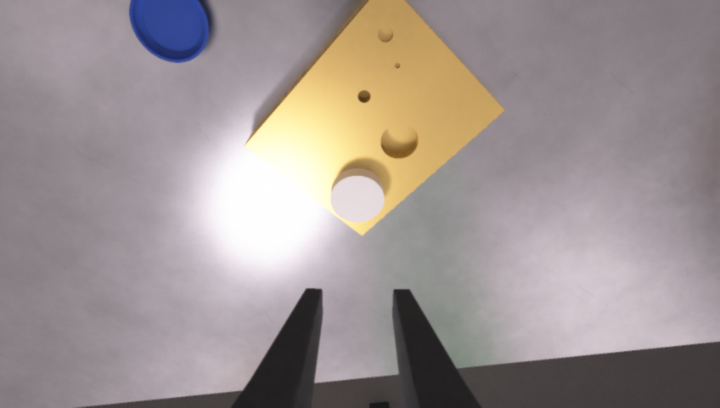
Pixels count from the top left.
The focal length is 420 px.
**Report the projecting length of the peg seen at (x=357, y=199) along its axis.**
15 mm

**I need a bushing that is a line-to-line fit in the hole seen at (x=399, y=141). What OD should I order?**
34 mm

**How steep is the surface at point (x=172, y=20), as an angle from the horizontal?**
0 degrees

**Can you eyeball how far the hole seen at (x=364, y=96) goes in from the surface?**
15 mm

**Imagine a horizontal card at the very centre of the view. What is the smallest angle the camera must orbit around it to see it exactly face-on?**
31 degrees

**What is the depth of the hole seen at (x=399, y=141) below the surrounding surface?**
14 mm

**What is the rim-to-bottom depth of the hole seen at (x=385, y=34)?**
6 mm

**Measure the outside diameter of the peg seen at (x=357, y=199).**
50 mm

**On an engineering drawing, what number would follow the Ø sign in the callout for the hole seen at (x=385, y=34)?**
12 mm

